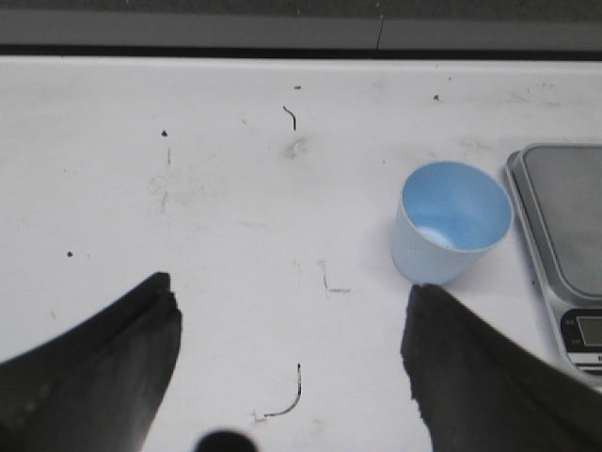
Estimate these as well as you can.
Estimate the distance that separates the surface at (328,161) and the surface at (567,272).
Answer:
distance from the surface at (328,161) to the surface at (567,272) is roughly 21.3 cm
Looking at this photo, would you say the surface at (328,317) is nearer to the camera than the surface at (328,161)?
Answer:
Yes
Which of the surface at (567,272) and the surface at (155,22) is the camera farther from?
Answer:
Of the surface at (567,272) and the surface at (155,22), the one sitting further away is the surface at (155,22).
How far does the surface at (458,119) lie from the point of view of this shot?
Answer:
Looking through the camera, the surface at (458,119) is about 46.9 cm away.
